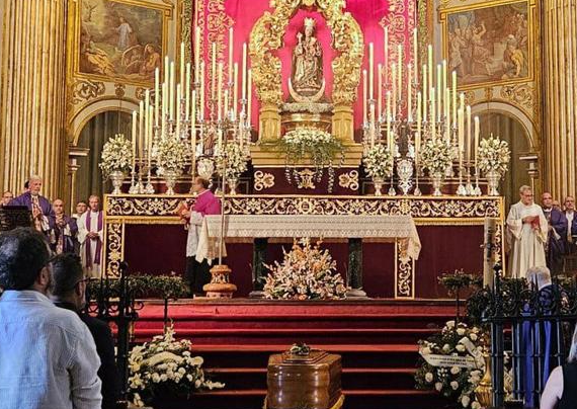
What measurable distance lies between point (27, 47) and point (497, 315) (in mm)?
14873

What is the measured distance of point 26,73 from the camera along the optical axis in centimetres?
2059

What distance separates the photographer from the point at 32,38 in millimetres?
20763

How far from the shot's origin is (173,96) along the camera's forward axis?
69.2 feet

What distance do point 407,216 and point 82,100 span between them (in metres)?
9.10

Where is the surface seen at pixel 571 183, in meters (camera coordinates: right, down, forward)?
(4.86, -0.35, 20.43)

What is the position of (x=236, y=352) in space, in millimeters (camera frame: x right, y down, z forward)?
(-487, 1390, 11444)

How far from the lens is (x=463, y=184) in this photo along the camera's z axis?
55.0ft

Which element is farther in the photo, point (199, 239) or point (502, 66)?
point (502, 66)

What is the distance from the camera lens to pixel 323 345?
11695mm

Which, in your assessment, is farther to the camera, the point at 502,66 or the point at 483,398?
the point at 502,66

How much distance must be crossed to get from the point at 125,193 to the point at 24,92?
5122 mm

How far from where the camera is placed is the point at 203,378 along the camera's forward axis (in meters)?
10.5

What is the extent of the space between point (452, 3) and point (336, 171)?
7.39 metres

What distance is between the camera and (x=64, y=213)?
791 inches

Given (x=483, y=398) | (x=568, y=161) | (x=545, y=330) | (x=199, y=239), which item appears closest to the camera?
(x=545, y=330)

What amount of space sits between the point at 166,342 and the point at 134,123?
747cm

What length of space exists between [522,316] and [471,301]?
6.16ft

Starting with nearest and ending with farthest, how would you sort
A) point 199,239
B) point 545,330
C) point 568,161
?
point 545,330 → point 199,239 → point 568,161

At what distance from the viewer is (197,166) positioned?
54.8 ft

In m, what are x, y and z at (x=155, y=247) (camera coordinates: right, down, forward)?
(-1.79, 0.57, 16.31)

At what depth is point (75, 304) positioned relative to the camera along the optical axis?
16.9 ft

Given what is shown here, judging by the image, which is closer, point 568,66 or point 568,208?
point 568,208
